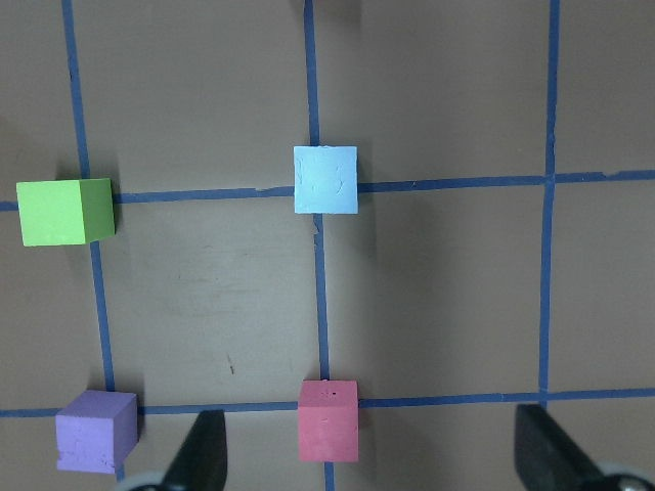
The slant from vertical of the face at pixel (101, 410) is 4°.
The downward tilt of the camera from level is 81°.
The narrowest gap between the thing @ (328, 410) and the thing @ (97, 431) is 184 mm.
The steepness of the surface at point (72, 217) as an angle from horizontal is 3°.
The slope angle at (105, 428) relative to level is 7°.
